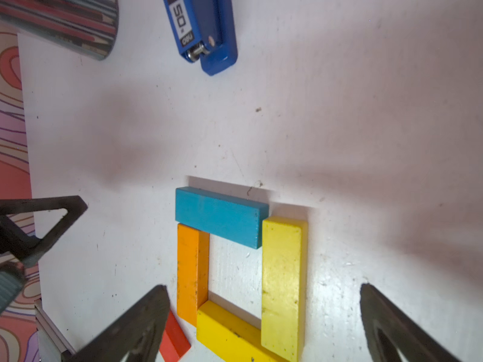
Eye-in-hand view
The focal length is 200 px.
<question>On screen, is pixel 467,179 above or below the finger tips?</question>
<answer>Above</answer>
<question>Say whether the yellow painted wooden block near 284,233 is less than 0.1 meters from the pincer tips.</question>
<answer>Yes</answer>
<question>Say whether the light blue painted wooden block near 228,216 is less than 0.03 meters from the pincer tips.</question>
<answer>No</answer>
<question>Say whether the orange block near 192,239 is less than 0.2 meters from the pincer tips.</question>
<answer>Yes</answer>
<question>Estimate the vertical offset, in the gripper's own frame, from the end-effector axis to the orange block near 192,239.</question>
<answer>Down 0.038 meters</answer>
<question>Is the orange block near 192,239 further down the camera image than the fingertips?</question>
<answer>No</answer>
